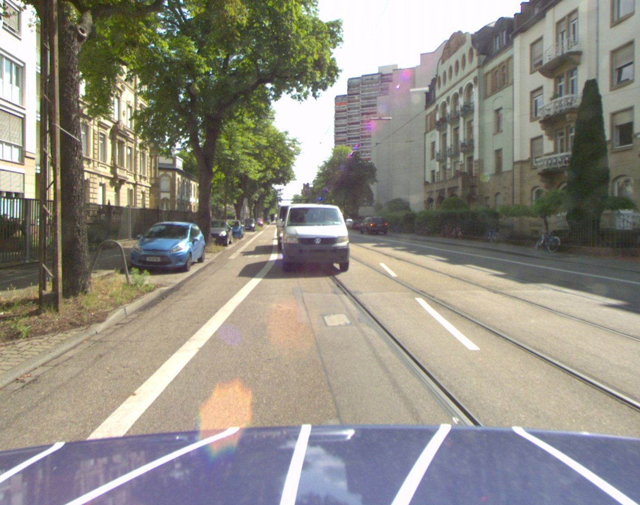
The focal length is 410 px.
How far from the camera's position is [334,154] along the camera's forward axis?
3049 inches

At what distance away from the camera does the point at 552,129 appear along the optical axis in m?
27.1

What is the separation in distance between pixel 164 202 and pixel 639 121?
1926 inches

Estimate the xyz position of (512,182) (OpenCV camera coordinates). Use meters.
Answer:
(15.16, -5.60, 32.84)

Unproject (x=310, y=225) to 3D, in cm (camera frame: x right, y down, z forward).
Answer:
(-35, -89, 1304)

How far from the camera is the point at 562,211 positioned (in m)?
19.5

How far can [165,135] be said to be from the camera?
20.4 m

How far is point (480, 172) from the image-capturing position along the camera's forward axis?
3714 centimetres

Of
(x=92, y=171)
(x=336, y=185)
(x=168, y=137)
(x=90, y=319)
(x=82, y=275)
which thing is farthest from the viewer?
(x=336, y=185)

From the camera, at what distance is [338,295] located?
8.95 m

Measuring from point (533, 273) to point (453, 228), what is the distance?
64.1 feet

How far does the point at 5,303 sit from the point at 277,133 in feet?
93.2

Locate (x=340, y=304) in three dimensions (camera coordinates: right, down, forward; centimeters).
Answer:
(36, 98, 803)

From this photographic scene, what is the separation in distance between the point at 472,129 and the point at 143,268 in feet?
118

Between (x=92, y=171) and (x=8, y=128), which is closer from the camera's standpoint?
(x=8, y=128)

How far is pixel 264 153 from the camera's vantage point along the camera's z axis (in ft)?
112

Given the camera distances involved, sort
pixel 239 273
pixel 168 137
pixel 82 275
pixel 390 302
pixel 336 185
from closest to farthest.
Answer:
pixel 82 275 < pixel 390 302 < pixel 239 273 < pixel 168 137 < pixel 336 185

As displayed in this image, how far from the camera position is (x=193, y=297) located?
30.0 feet

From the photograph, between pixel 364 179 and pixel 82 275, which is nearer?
pixel 82 275

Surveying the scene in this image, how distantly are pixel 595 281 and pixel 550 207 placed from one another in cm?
969

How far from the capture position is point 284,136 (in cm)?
3378

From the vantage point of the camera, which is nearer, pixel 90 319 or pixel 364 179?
pixel 90 319

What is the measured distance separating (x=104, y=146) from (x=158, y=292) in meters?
26.8
